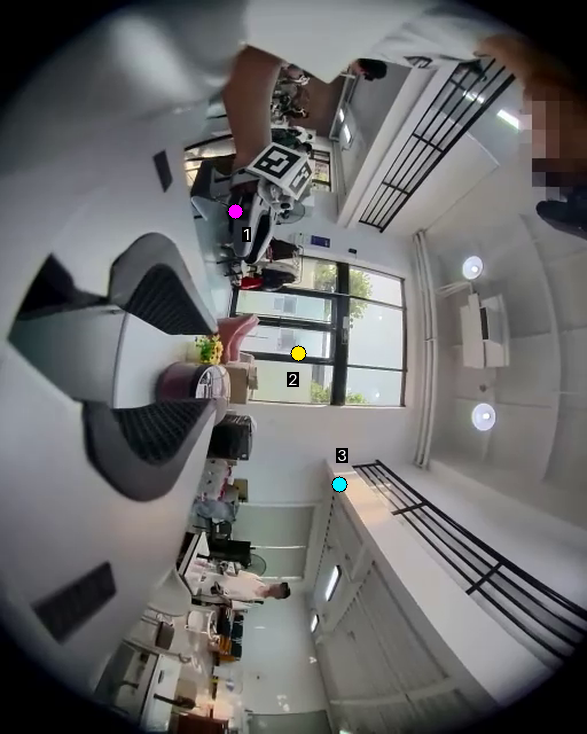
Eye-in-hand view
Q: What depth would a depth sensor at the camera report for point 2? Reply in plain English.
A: The camera depth at point 2 is 3.80 meters.
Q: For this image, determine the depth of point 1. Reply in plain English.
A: Measured from the camera, point 1 is 0.19 meters away.
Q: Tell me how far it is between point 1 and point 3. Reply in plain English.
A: Straight-line distance, point 1 to point 3: 3.37 meters.
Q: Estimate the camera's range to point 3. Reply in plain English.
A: Point 3 sits 2.60 meters from the camera.
